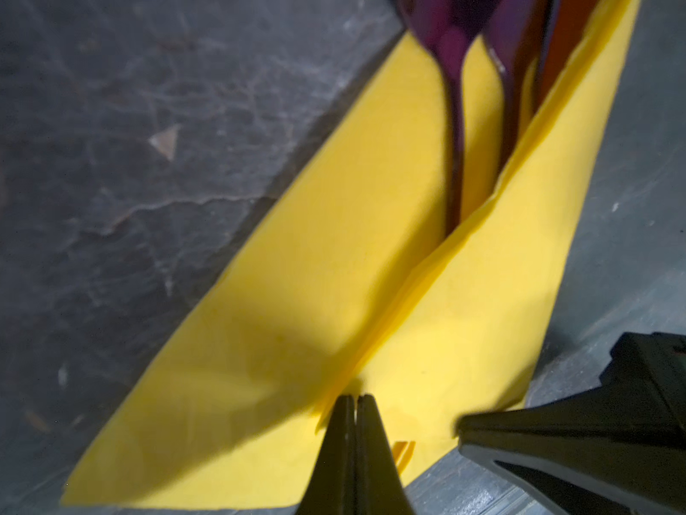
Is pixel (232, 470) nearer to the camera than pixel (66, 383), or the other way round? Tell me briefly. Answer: Checking pixel (66, 383) against pixel (232, 470), the one with less depth is pixel (66, 383).
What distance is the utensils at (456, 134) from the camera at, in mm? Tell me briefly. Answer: The utensils at (456, 134) has a depth from the camera of 75 mm.
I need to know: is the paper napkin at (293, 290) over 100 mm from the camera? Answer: no
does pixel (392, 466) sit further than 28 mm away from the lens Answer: yes
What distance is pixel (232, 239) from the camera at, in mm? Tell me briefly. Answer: From the viewpoint of this photo, pixel (232, 239) is 69 mm away.
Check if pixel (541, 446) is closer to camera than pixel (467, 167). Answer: no
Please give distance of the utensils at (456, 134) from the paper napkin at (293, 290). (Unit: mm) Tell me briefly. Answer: The utensils at (456, 134) and the paper napkin at (293, 290) are 59 mm apart.
